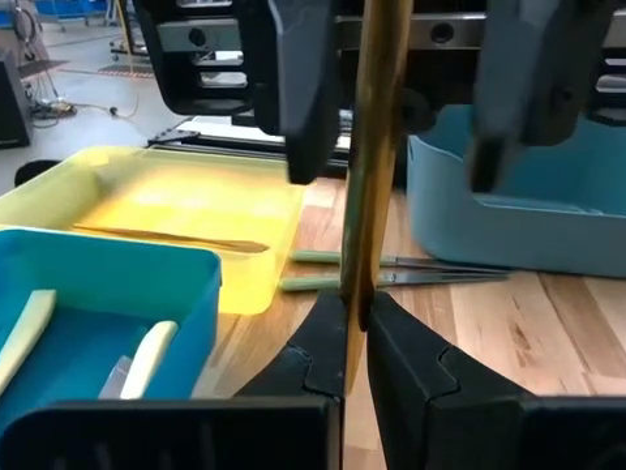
Q1. How far does the camera sit from the point at [151, 165]?
A1. It's roughly 514 millimeters from the lens.

Q2. Report the point-to-point distance between the point at [567, 219] and the brownish-handled utensil located at [372, 144].
A2. Roughly 361 millimeters.

Q3. Has the brownish-handled utensil located at [372, 144] got more than 200 millimeters of space between it and the camera? Write 1 for yes and 0 for no.
A3. 0

Q4. what depth is the point at [4, 148] at
A4. Its depth is about 2977 millimeters.

Q5. Looking at this photo, what's the depth of the point at [217, 330]?
A5. Close to 337 millimeters.

Q6. What depth would a depth sensor at the camera report for the point at [149, 250]?
A6. 312 millimeters from the camera.

